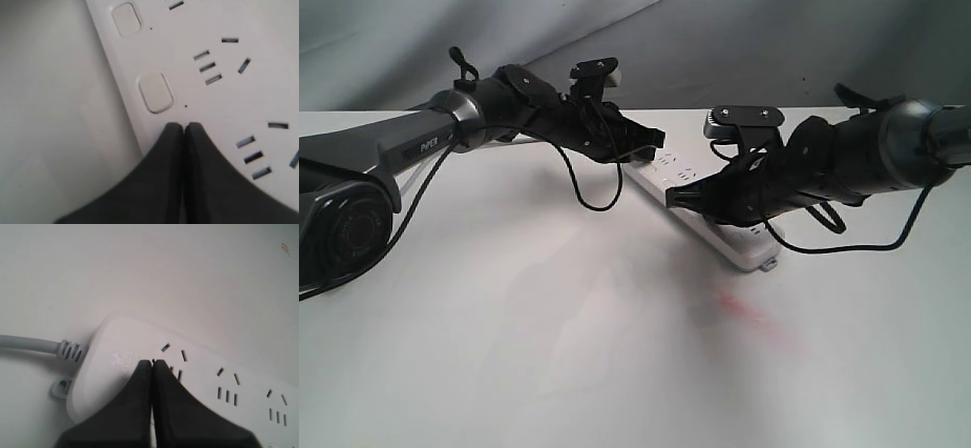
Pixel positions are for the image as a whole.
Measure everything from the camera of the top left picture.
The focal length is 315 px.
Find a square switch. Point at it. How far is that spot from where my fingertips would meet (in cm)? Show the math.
Where the fingertips would meet: at (184, 163), depth ≈ 12.0 cm
Square switch: at (155, 92), depth ≈ 13.5 cm
Forward = object depth - fingertip depth = 13.5 - 12.0 = 1.5 cm
Right of the fingertips ≈ -1.2 cm
Down from the fingertips ≈ -2.6 cm
Straight-line distance = sqrt(forward^2 + right^2 + down^2) = sqrt(1.5^2 + (-1.2)^2 + (-2.6)^2) = 3.2 cm
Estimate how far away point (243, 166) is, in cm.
11.8
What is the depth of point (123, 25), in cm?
14.8
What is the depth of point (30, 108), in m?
0.164
